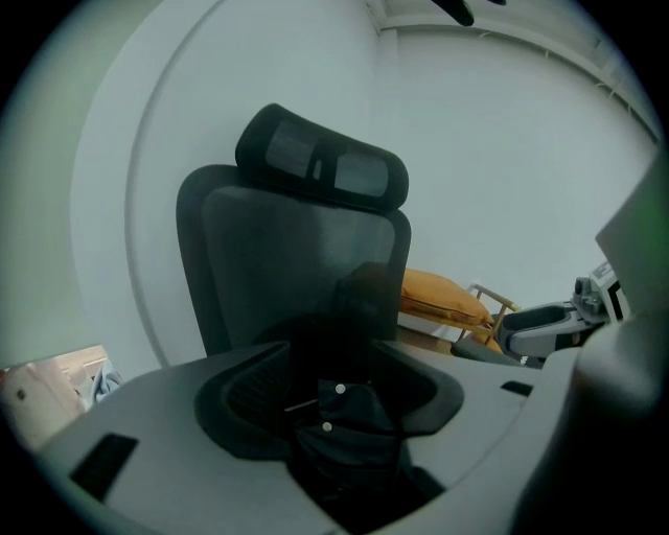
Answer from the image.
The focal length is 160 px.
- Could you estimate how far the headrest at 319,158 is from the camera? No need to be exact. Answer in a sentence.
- The distance from the camera to the headrest at 319,158 is 30 centimetres.
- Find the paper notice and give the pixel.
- I can't tell, because I don't see any paper notice.
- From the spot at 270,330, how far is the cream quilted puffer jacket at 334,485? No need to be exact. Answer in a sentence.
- I can't answer that: there isn't a cream quilted puffer jacket in the photo.
